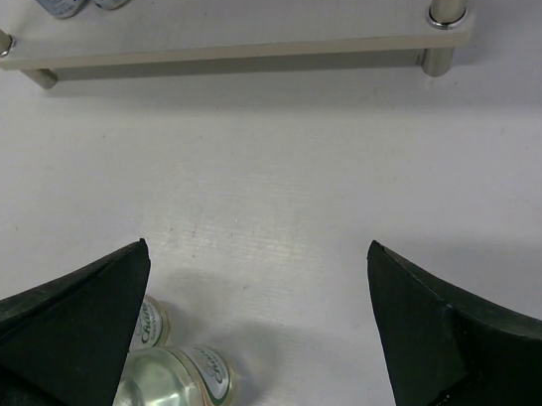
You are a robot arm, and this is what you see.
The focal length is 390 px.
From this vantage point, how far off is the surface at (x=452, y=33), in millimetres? 295 mm
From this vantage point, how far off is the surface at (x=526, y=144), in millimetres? 318 mm
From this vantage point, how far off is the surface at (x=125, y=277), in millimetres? 127 mm
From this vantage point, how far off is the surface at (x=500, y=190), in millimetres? 313 mm
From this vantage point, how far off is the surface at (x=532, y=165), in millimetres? 312 mm
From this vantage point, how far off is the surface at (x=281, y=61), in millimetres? 408 mm
